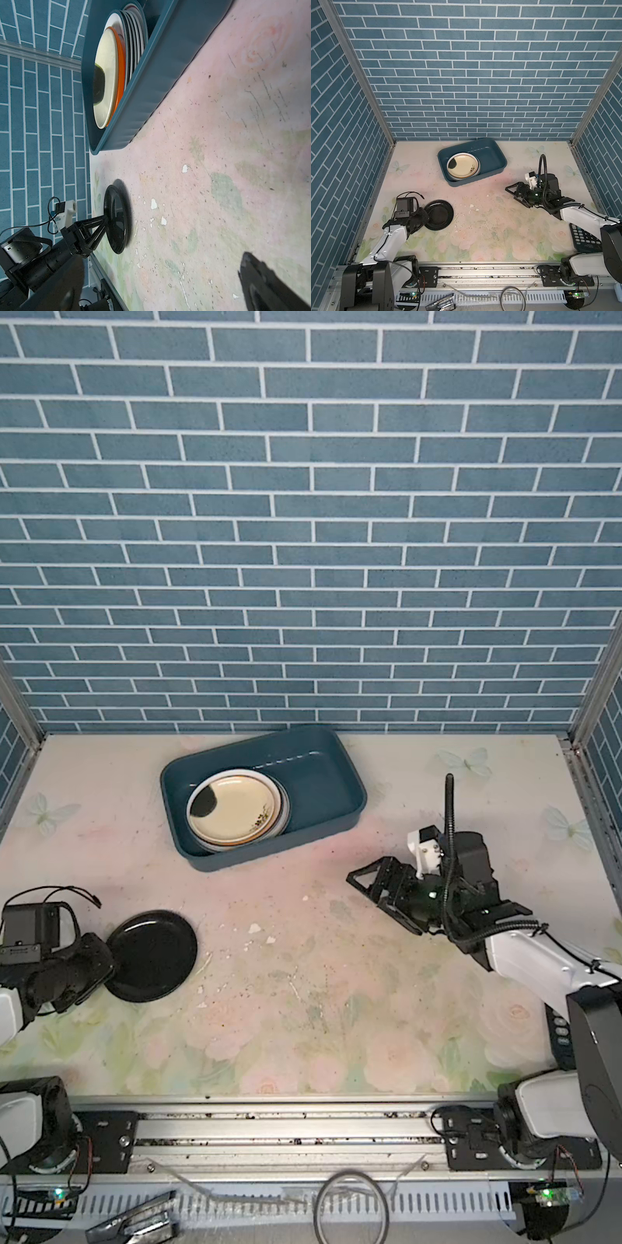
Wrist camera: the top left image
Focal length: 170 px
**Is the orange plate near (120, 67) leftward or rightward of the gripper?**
Should be left.

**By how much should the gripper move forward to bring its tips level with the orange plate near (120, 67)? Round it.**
It's 23 cm.

